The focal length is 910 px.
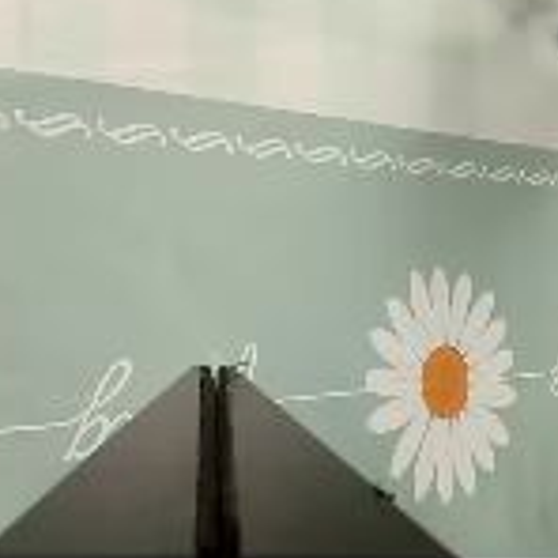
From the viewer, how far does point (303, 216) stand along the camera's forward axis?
422 mm

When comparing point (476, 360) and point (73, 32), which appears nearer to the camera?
point (73, 32)

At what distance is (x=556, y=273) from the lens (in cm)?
55.0

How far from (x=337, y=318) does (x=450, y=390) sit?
0.292ft

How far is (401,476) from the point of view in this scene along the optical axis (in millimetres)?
455

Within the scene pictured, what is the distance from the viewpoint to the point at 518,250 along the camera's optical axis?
1.730 ft

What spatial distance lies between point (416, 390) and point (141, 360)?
0.16 m

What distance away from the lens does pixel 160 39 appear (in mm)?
374

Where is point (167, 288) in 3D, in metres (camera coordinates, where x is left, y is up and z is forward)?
(0.046, -0.004, 0.371)

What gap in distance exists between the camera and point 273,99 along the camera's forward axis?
1.355 ft

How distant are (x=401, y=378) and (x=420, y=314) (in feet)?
0.12

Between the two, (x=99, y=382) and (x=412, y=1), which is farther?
(x=412, y=1)

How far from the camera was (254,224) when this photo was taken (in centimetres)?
40.2

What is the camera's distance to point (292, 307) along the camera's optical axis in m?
0.41

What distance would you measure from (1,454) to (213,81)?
0.587 feet

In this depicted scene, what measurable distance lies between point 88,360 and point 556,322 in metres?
0.31

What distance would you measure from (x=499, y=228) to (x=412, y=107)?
92 millimetres

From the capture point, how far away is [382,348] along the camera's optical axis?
1.481 ft

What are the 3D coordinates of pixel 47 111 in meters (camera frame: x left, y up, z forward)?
(0.088, 0.064, 0.339)

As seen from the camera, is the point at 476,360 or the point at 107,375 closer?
the point at 107,375

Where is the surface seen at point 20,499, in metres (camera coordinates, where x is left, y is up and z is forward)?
(0.094, -0.080, 0.327)
